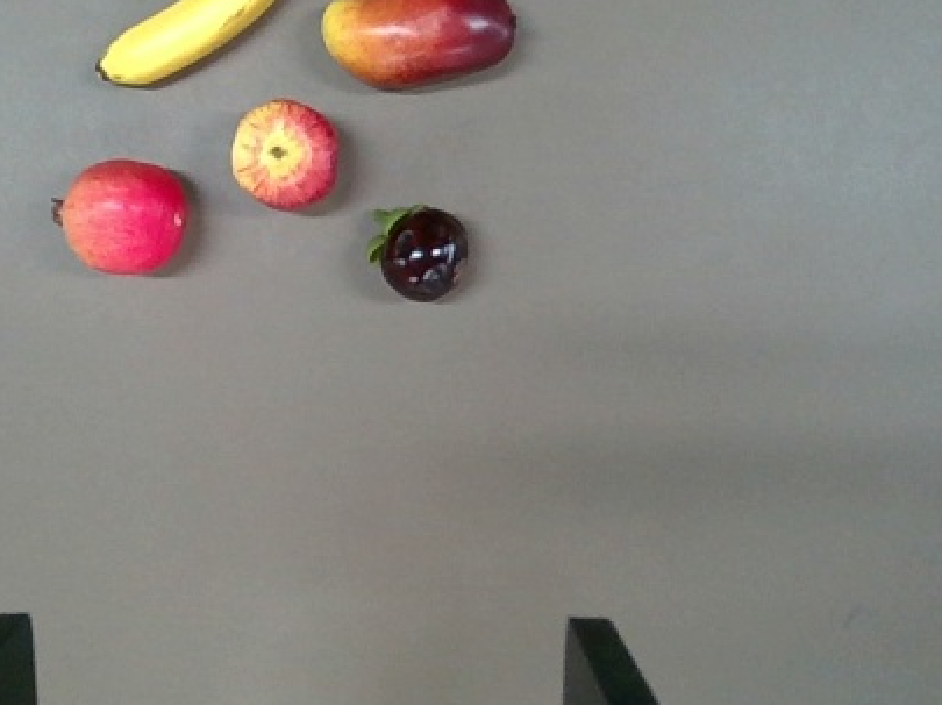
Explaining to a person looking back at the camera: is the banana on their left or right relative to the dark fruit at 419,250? Right.
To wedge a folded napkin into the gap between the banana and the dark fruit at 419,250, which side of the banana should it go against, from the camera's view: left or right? Right.
